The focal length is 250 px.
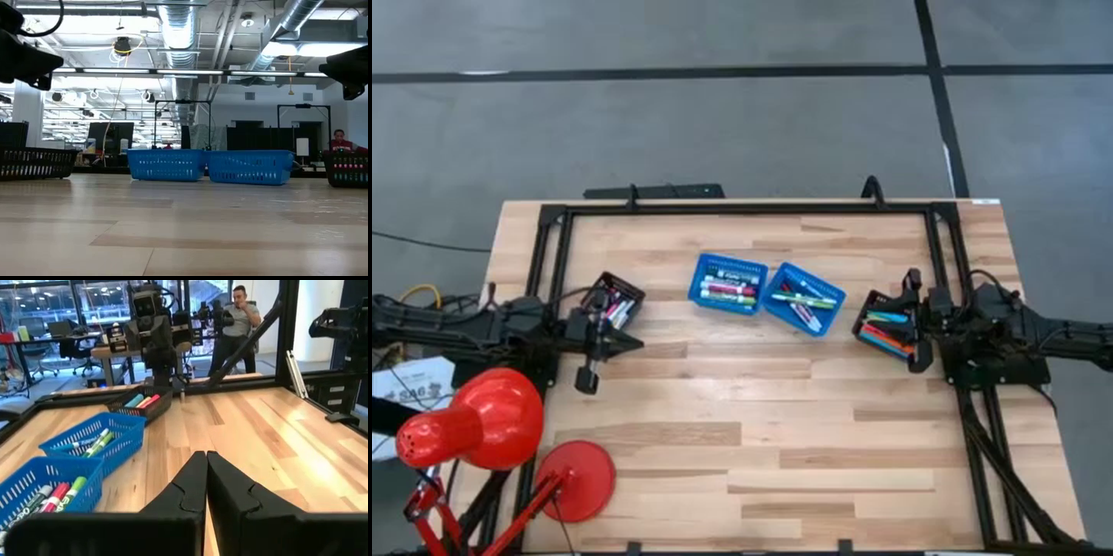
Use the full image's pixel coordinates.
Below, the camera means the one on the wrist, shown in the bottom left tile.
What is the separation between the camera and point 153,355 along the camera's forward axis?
0.67 meters

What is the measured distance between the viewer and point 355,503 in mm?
308

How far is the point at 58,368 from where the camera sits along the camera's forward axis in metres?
4.40

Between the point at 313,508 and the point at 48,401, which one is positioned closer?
the point at 313,508

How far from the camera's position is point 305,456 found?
1.349 feet

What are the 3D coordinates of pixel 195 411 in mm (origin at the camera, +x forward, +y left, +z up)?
(624, -28, 16)

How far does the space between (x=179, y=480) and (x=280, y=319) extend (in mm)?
722

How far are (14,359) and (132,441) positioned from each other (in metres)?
4.73

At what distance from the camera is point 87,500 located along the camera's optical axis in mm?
309

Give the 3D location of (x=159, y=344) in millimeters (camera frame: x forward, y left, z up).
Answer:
(522, 51, 153)

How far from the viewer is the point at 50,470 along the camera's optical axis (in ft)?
1.16

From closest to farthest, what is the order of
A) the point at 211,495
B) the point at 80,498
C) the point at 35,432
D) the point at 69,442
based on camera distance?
the point at 211,495 → the point at 80,498 → the point at 69,442 → the point at 35,432

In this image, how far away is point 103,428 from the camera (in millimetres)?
503

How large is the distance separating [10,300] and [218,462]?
5125mm

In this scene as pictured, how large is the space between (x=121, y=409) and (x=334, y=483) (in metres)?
0.42

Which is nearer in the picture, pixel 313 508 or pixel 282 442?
pixel 313 508

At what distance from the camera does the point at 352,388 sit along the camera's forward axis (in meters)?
0.76
